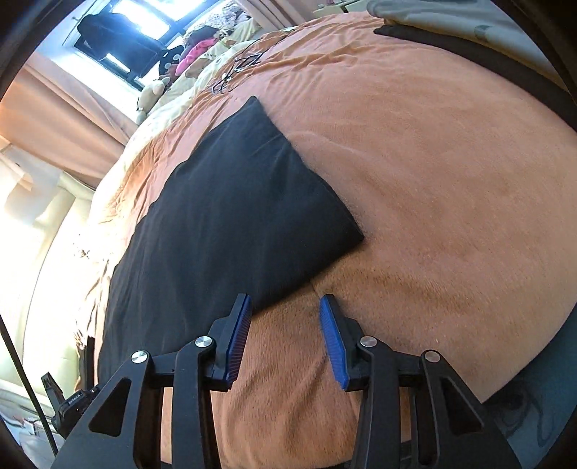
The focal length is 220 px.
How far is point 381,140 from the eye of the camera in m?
0.146

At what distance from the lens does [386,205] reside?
12.9 cm

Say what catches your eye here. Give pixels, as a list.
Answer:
- thin black cable (237,68)
- grey fabric (450,18)

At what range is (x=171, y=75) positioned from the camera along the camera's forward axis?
131.9cm

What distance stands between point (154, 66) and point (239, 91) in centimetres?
183.0

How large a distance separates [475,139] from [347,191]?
98 mm

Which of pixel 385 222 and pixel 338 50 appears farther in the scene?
pixel 338 50

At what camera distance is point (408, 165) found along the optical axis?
0.414 feet

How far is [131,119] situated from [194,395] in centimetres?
175.5

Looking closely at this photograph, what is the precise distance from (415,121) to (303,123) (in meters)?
0.111

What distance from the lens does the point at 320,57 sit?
0.865ft

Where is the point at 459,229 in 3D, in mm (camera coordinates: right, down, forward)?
(88, -7, 97)

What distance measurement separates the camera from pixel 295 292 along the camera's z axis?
14.3 cm

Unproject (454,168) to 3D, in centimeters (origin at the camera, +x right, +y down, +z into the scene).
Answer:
(9.7, -4.4, 10.7)

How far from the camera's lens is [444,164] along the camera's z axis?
0.112m

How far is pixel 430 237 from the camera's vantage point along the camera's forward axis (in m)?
0.107

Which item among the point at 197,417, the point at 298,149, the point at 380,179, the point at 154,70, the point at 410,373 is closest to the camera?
the point at 197,417

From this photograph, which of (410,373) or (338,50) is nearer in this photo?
(410,373)
